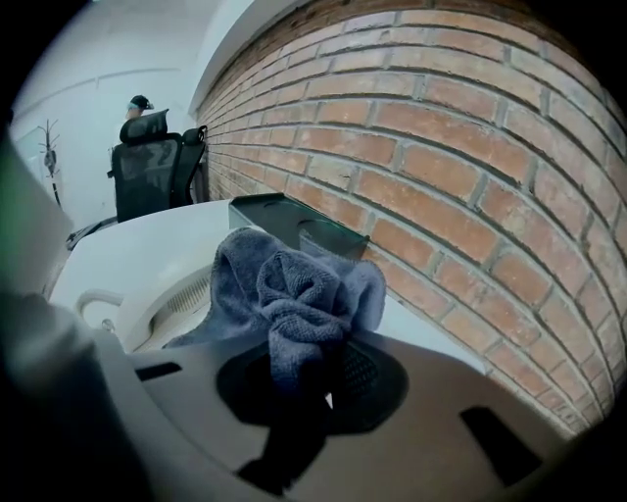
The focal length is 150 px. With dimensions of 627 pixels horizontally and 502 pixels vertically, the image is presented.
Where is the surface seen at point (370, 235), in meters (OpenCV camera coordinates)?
(0.095, -0.026, 0.250)

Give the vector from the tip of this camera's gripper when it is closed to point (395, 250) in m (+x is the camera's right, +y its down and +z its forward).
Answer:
(0.136, -0.053, 0.120)

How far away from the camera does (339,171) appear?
25.6 cm

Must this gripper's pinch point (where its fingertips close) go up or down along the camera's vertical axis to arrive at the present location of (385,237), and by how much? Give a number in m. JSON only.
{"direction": "up", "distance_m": 0.074}

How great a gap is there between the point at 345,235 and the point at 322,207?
0.09 metres

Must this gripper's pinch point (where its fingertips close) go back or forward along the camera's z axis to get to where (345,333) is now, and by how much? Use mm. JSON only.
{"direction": "back", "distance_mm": 24}

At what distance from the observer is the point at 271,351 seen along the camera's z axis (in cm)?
6.8

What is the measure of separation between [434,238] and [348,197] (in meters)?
0.16

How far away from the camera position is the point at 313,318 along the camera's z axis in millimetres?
78

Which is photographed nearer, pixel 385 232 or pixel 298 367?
pixel 298 367

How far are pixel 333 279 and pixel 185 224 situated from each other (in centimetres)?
41.0

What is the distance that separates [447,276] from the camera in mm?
177

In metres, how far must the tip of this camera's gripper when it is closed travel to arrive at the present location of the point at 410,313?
0.22

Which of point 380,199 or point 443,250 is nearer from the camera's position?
point 443,250

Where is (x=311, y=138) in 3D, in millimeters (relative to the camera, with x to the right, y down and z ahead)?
(-12, -241, 275)

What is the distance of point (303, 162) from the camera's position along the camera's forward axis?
309 millimetres

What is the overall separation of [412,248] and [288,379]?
0.23 m

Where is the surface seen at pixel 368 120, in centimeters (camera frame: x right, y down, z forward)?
(8.6, -21.4, 18.9)

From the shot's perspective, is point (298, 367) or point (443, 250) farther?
point (443, 250)

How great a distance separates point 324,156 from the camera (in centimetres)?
26.8

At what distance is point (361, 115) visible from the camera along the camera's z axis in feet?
0.63

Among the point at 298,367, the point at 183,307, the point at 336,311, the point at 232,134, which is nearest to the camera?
the point at 298,367

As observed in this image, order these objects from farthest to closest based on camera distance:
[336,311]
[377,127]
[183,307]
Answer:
[377,127], [183,307], [336,311]

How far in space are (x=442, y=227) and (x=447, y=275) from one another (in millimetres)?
71

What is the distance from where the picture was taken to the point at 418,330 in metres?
0.20

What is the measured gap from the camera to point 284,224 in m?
0.25

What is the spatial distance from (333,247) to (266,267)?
0.466 feet
